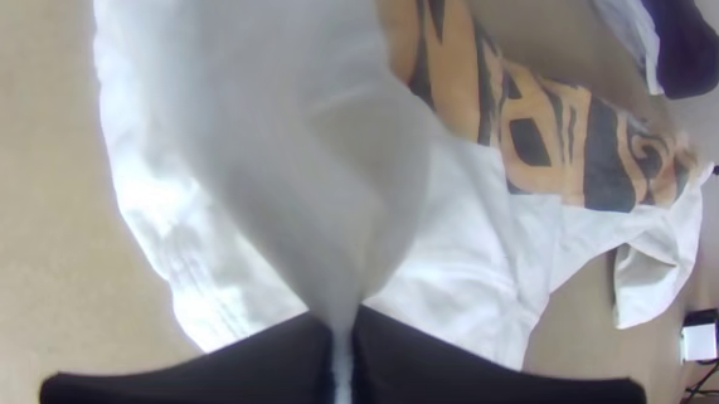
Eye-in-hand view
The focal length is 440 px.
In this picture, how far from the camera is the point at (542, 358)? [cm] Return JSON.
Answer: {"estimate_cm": 25.9}
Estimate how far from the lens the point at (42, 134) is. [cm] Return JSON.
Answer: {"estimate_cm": 12.5}
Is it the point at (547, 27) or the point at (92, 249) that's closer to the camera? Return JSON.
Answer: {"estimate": "point at (92, 249)"}
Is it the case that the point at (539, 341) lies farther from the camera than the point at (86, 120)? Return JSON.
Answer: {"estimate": true}
